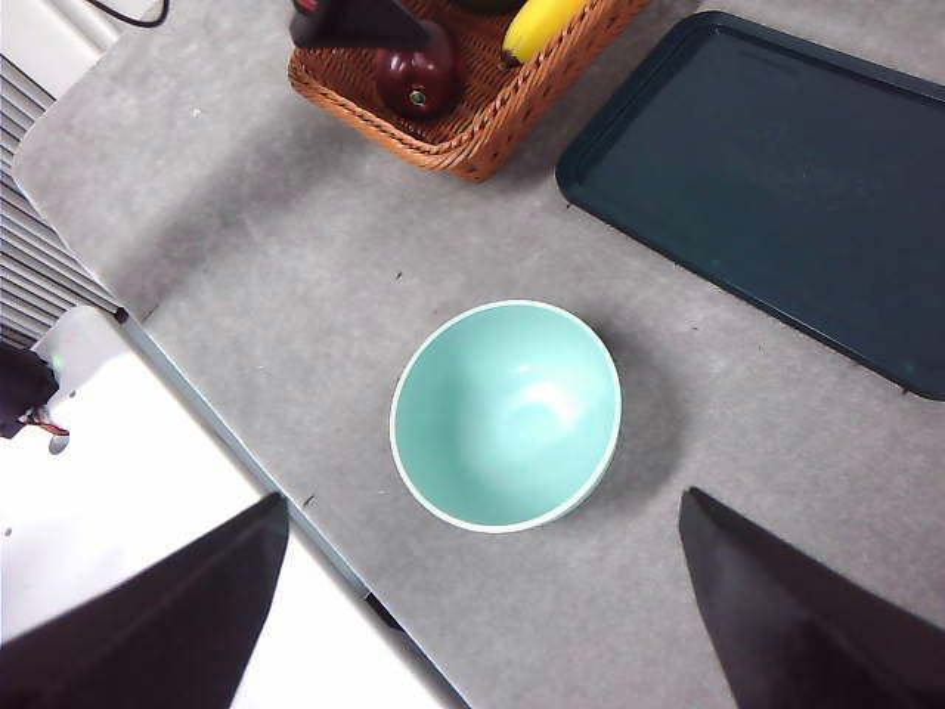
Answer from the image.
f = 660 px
Where does the teal bowl located at x=507, y=406 sit laterally compared with the fingertips in centimetres?
=> right 1.3 cm
Looking at the image, how far left or right of the fingertips is the basket located at x=474, y=139 in centimetres?
=> left 0.6 cm
How far must you still advance to be level with the basket located at x=474, y=139 in centimetres?
=> 31.1 cm
